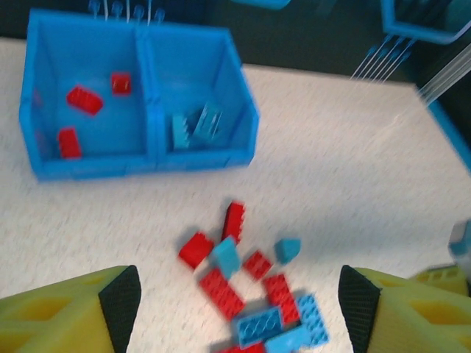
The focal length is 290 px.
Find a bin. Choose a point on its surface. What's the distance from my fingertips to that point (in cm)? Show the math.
Where the fingertips would meet: at (239, 281), depth ≈ 9.3 cm
Bin: at (96, 168), depth ≈ 38.1 cm
Ahead = object depth − fingertip depth = 38.1 − 9.3 = 28.8 cm
Right of the fingertips ≈ -18.8 cm
Down from the fingertips ≈ -4.5 cm
Distance = √(ahead² + right² + down²) = √(28.8² + (-18.8)² + (-4.5)²) = 34.7 cm
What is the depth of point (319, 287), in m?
0.438
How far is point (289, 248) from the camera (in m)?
0.423
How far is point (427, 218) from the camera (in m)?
0.577
